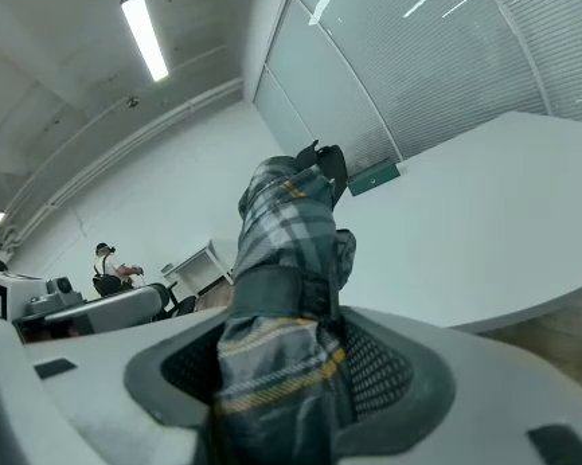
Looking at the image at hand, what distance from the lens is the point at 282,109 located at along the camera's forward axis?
7.763 feet

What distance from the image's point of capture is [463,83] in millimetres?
705

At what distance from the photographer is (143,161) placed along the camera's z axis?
2684mm

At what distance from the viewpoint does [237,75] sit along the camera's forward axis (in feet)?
8.624

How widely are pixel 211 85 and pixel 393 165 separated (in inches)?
134.14

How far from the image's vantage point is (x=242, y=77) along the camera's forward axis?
8.430ft

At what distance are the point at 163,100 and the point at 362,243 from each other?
368.7cm

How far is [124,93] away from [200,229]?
8.387 ft

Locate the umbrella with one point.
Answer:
(289,245)

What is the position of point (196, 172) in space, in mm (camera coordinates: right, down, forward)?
(-1528, -933, 2993)

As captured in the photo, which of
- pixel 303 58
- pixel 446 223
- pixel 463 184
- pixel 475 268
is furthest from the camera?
pixel 303 58

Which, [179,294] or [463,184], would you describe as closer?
[463,184]

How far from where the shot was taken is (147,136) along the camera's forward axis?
7.828 feet

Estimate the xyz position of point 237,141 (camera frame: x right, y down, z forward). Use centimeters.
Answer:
(-91.3, -150.4, 310.7)

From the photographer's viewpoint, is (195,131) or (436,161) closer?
(436,161)

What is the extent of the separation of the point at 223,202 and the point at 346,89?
2.504m

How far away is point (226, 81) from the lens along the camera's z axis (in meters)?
2.775

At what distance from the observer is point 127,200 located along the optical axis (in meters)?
2.693
